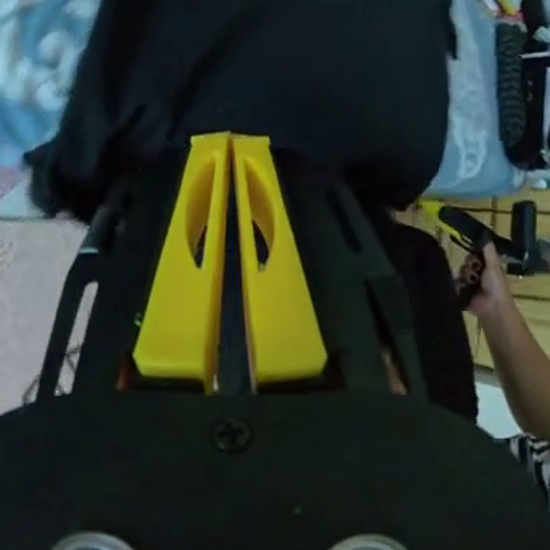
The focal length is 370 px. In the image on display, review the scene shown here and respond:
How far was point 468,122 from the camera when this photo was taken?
77.7cm

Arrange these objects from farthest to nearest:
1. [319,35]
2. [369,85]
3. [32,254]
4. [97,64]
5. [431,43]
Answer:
[32,254] > [431,43] > [369,85] > [319,35] > [97,64]

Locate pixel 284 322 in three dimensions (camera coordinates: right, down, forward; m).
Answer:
(0.002, 0.010, 0.077)

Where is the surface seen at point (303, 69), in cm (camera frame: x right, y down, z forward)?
(3.2, -20.0, 33.1)

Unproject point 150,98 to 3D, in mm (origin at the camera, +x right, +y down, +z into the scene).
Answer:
(-87, -120, 229)

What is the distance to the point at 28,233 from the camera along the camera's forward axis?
2.475 ft

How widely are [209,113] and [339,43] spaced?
0.206 meters

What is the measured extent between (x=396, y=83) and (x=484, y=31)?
0.809 m

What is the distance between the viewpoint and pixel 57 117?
0.665 feet

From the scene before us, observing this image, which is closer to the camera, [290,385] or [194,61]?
[290,385]

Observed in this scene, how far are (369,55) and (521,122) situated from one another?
0.948 m

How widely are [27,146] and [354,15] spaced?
397 millimetres

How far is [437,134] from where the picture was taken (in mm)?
576

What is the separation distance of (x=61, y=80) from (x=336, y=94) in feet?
0.955

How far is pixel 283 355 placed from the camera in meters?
0.073

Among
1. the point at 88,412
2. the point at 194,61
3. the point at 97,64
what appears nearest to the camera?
the point at 88,412

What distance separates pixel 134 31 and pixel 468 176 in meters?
0.834

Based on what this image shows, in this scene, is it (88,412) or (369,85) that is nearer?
(88,412)

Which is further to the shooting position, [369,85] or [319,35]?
[369,85]

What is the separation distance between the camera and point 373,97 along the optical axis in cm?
42.7

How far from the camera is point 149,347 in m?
0.069

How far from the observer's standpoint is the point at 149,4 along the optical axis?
8.19 inches

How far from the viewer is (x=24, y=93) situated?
17.6 cm
